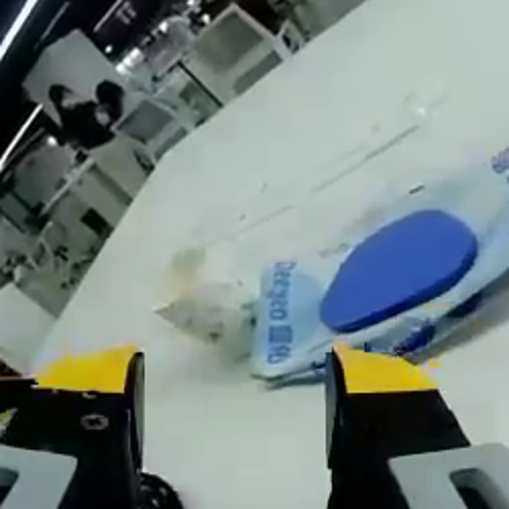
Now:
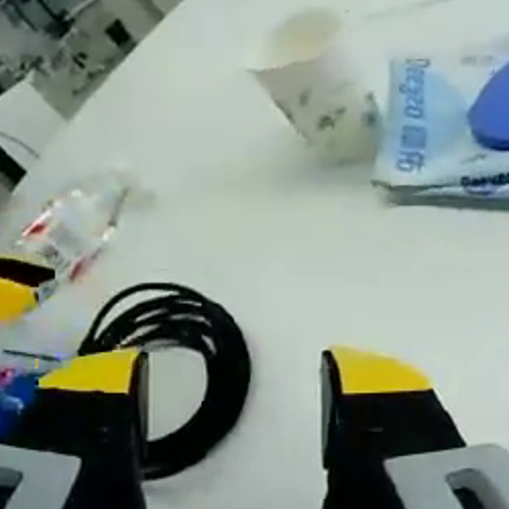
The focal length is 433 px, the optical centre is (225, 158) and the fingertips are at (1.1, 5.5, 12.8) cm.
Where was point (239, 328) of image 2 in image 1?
[174, 496]
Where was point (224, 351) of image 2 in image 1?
[166, 507]
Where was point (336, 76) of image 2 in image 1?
[209, 302]
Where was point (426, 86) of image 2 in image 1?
[290, 286]
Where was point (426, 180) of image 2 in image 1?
[289, 368]
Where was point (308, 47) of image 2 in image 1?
[186, 282]
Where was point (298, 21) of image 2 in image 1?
[180, 257]
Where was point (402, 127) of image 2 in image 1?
[269, 328]
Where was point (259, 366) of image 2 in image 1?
out of view
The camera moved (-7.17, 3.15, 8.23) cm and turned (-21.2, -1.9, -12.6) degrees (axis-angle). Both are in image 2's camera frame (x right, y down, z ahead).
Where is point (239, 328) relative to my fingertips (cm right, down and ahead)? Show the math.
Same point in image 1: (174, 496)
Lens distortion: too large to triangulate
Estimated depth ≈ 20.4 cm
Right of the camera ≈ 0.7 cm
Down from the camera ≈ 8.5 cm
Offset = (right, down, depth) - fingertips = (0.7, 8.5, 20.4) - (1.1, 5.5, 12.8) = (-0.4, 3.0, 7.6) cm
Would closing now pinch that exact spot? no
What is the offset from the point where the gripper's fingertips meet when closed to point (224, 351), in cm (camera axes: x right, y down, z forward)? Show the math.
Same point in image 1: (166, 507)
Lens distortion: too large to triangulate
Estimated depth ≈ 19.9 cm
Right of the camera ≈ 0.0 cm
Down from the camera ≈ 9.5 cm
Offset = (right, down, depth) - fingertips = (0.0, 9.5, 19.9) - (1.1, 5.5, 12.8) = (-1.1, 4.0, 7.1) cm
Would closing now pinch that exact spot? no
